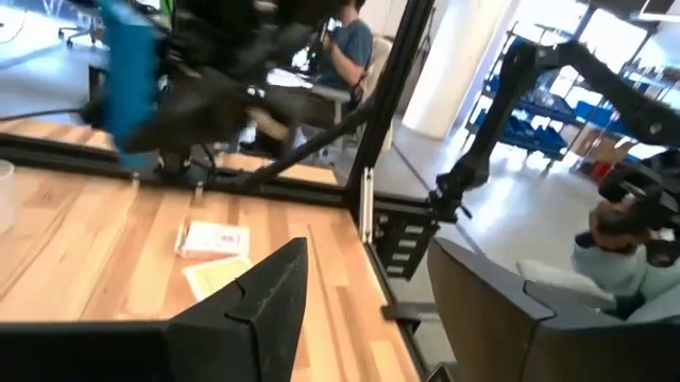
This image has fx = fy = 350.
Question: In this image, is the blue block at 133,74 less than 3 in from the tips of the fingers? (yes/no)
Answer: no

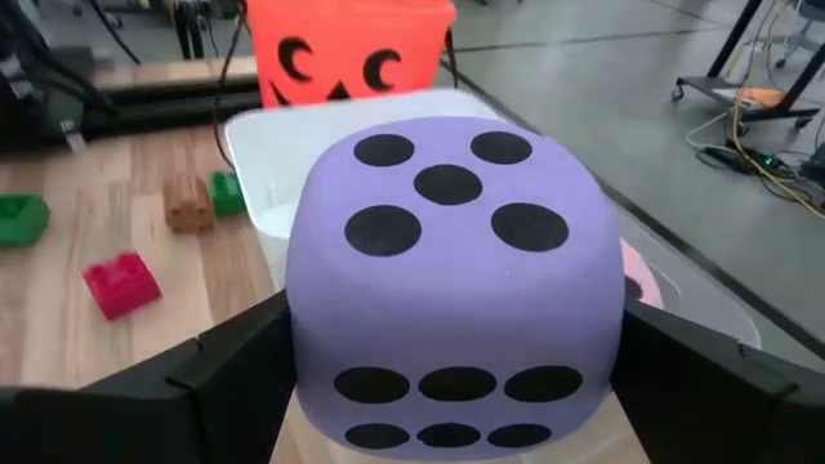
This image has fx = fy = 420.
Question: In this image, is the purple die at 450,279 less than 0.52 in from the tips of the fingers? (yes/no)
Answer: no

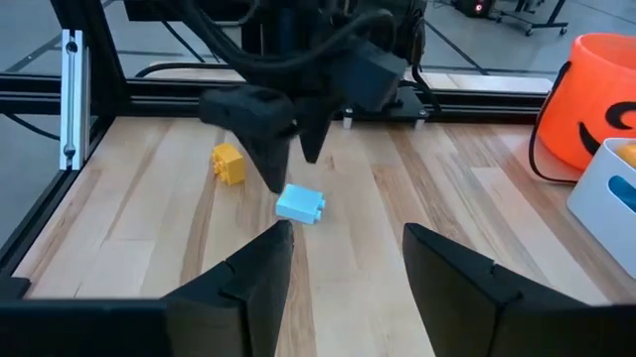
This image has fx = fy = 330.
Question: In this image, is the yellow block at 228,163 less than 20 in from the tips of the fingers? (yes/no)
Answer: yes

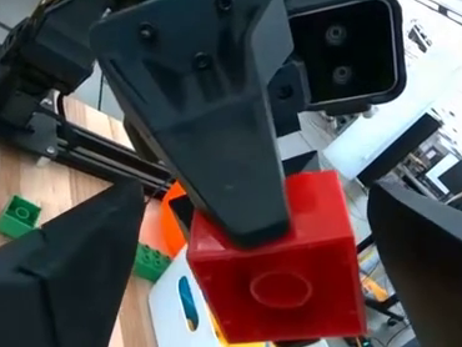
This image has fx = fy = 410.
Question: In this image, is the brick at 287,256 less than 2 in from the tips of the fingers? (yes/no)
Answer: yes

